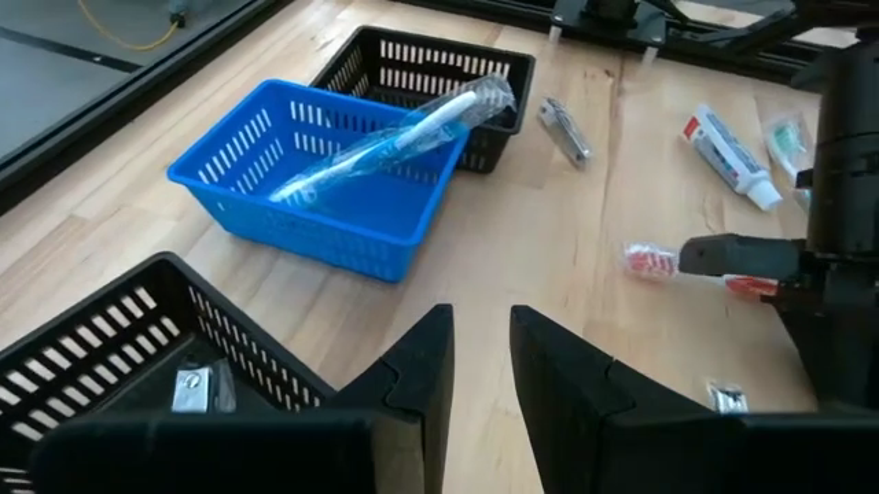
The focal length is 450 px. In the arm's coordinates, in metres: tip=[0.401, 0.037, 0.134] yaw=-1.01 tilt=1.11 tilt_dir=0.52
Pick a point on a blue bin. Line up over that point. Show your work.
Blue bin: pixel (294, 122)
Where the gripper would land: (442, 490)
Gap right in the image ≈ -0.113 m
Gap up in the image ≈ 0.233 m
Image right, in the arm's axes = (cos(yaw), sin(yaw)) = (cos(-1.01), sin(-1.01)) = (0.532, -0.847)
Image up, in the arm's axes = (-sin(yaw), cos(yaw)) = (0.847, 0.532)
Move = gap right × image right + gap up × image up = -0.113 × (0.532, -0.847) + 0.233 × (0.847, 0.532) = (0.137, 0.220) m
Target = tip + move = (0.401, 0.037) + (0.137, 0.220) = (0.538, 0.257) m
Distance to move = √(0.137² + 0.220²) = 0.259 m
Lined up already (within 0.02 m)? 0.259 ≥ 0.02, so no
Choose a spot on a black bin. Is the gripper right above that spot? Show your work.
Black bin: pixel (394, 67)
Where the gripper would land: (442, 490)
Gap right in the image ≈ -0.047 m
Gap up in the image ≈ 0.329 m
Image right, in the arm's axes = (cos(yaw), sin(yaw)) = (cos(-1.01), sin(-1.01)) = (0.532, -0.847)
Image up, in the arm's axes = (-sin(yaw), cos(yaw)) = (0.847, 0.532)
Move = gap right × image right + gap up × image up = -0.047 × (0.532, -0.847) + 0.329 × (0.847, 0.532) = (0.254, 0.215) m
Target = tip + move = (0.401, 0.037) + (0.254, 0.215) = (0.655, 0.252) m
Distance to move = √(0.254² + 0.215²) = 0.333 m
Lined up (within 0.02 m)? 0.333 ≥ 0.02, so no
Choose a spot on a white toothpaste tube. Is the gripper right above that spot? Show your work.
White toothpaste tube: pixel (718, 146)
Where the gripper would land: (442, 490)
Gap right in the image ≈ 0.226 m
Gap up in the image ≈ 0.253 m
Image right, in the arm's axes = (cos(yaw), sin(yaw)) = (cos(-1.01), sin(-1.01)) = (0.532, -0.847)
Image up, in the arm's axes = (-sin(yaw), cos(yaw)) = (0.847, 0.532)
Move = gap right × image right + gap up × image up = 0.226 × (0.532, -0.847) + 0.253 × (0.847, 0.532) = (0.335, -0.057) m
Target = tip + move = (0.401, 0.037) + (0.335, -0.057) = (0.736, -0.020) m
Distance to move = √(0.335² + (-0.057)²) = 0.340 m
Lined up (within 0.02 m)? 0.340 ≥ 0.02, so no
